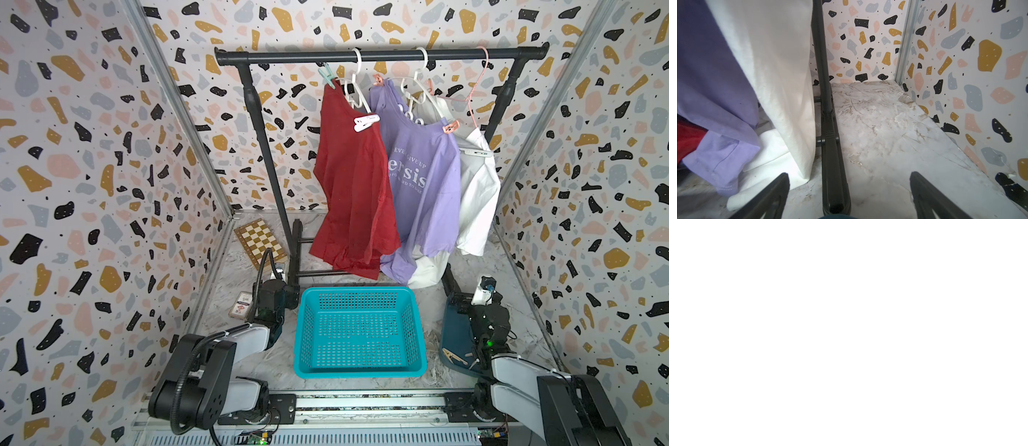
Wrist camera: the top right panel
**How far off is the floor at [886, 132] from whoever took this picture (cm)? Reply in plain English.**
Measured from the camera, the floor at [886, 132] is 29.8 cm away.

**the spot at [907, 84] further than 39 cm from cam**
yes

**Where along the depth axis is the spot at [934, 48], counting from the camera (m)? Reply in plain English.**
Along the camera's viewing axis, the spot at [934, 48] is 0.379 m out.

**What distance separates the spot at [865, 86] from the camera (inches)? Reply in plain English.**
The estimated depth of the spot at [865, 86] from the camera is 19.4 in.

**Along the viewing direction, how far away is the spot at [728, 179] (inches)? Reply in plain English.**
The estimated depth of the spot at [728, 179] from the camera is 7.1 in.

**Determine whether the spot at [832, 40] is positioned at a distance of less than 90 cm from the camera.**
yes

